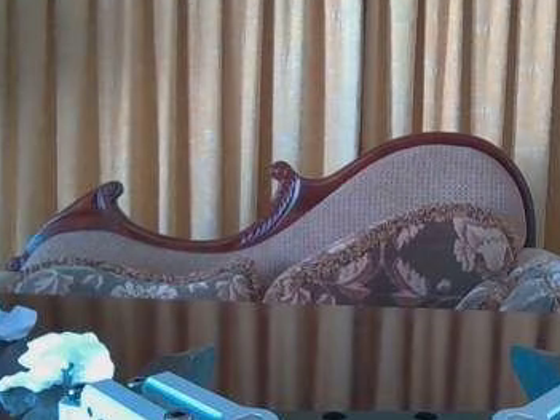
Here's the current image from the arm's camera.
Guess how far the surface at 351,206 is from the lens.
Somewhere near 1954 millimeters.

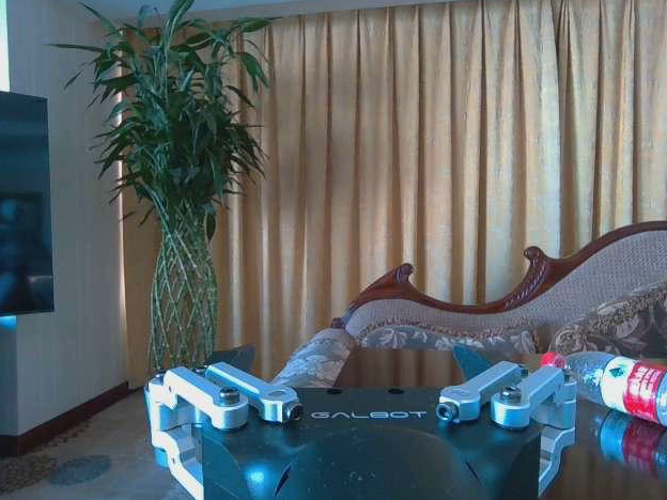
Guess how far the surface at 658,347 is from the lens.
Somewhere near 1479 millimeters.

